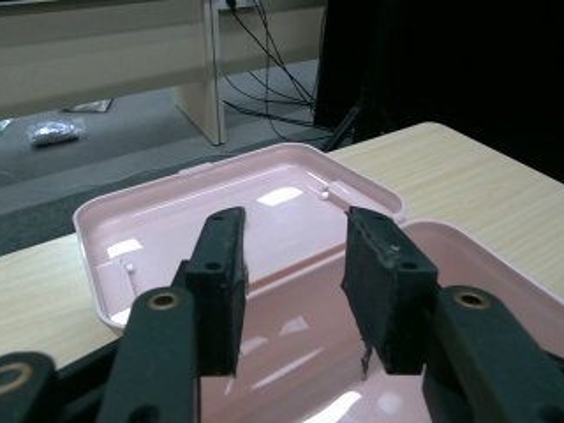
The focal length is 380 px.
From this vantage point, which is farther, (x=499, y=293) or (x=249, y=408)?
(x=249, y=408)

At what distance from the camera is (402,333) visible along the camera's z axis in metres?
0.077

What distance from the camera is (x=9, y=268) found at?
369 mm

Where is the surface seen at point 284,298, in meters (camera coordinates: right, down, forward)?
(0.001, 0.049, 0.217)

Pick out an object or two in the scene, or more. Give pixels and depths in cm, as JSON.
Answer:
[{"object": "lid", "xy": [245, 198], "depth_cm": 33.6}]

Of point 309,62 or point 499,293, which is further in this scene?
point 309,62

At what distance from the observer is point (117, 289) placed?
0.757 feet

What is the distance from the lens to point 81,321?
32.6 cm

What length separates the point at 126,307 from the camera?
217mm

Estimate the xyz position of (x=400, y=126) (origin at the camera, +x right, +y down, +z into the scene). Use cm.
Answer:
(43.6, -31.5, 142.6)

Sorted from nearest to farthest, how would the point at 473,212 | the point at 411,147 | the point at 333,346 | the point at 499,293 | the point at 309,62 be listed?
the point at 499,293
the point at 333,346
the point at 473,212
the point at 411,147
the point at 309,62

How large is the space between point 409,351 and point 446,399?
0.011 meters

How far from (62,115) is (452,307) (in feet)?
7.499

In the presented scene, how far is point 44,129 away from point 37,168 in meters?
0.297

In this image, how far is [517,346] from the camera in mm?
58

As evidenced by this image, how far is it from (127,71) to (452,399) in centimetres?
154.9

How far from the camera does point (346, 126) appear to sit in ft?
4.913

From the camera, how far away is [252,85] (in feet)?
6.799
